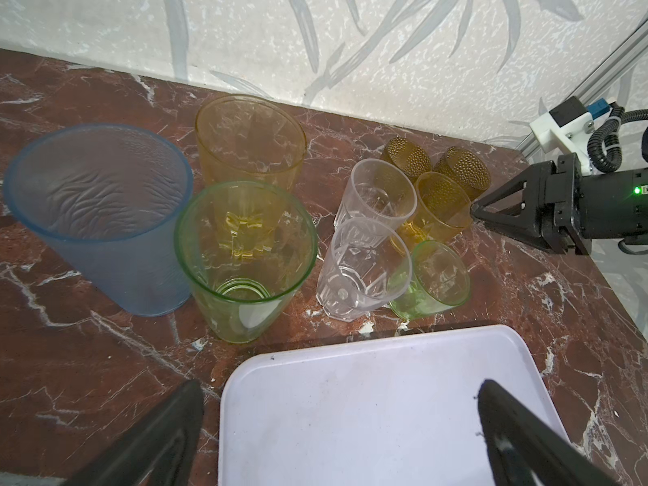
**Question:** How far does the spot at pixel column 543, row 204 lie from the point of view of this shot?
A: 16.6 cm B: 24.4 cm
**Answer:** B

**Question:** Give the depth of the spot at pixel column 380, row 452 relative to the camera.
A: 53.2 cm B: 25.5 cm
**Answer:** B

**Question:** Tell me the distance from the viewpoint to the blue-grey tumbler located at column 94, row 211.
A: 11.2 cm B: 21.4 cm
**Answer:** B

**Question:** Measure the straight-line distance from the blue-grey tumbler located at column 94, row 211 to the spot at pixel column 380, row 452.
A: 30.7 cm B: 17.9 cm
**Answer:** A

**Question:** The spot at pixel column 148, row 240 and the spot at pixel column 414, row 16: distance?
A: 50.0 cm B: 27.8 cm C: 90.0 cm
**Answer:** A

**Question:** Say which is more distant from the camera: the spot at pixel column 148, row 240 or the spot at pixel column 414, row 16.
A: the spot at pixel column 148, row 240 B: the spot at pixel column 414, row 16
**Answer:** B

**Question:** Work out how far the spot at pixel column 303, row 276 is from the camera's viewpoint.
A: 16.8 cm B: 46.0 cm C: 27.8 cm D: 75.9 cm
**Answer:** A

